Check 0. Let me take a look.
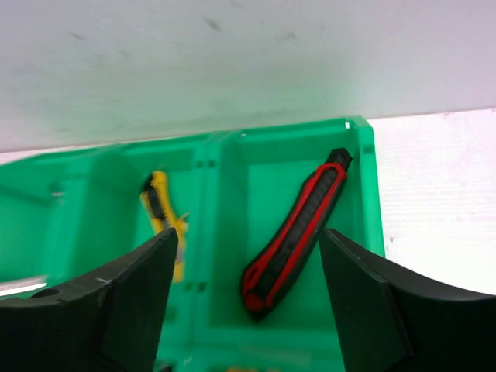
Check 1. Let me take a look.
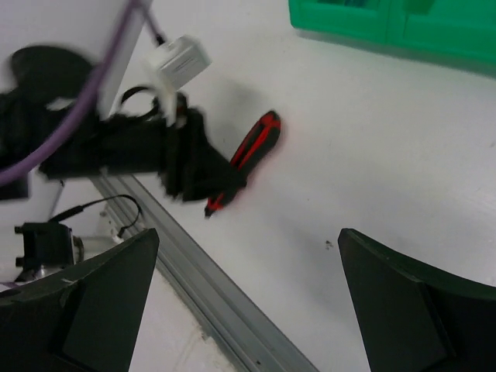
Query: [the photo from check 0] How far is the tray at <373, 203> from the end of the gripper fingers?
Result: Approximately 9.6cm.
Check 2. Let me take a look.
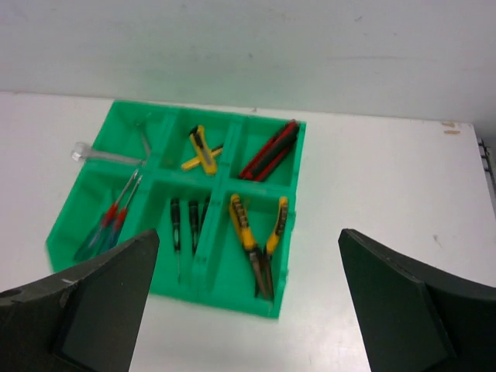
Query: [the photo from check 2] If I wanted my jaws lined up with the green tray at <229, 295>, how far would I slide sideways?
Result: Left 3.0cm.
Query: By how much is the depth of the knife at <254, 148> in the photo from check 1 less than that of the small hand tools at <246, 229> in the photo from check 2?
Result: 10.3cm.
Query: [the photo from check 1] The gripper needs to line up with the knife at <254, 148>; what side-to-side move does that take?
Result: Right 0.7cm.
